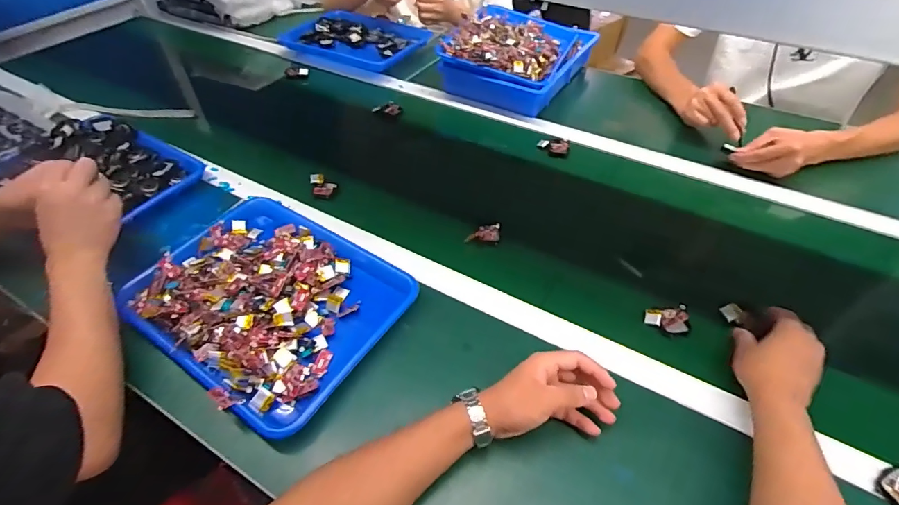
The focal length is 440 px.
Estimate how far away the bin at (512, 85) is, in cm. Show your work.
Edges: (436, 47), (569, 82)
True size ≈ 30.1 cm
Apparent size = √((569 − 436)² + (82 − 47)²) = 138 px
Distance = focal length × true size ÷ apparent size = 440 × 30.1 ÷ 138 = 96.0 cm
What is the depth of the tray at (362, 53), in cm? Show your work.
Edges: (278, 41), (433, 34)
True size ≈ 38.2 cm
Apparent size = √((433 − 278)² + (41 − 34)²) = 155 px
Distance = focal length × true size ÷ apparent size = 440 × 38.2 ÷ 155 = 108.4 cm
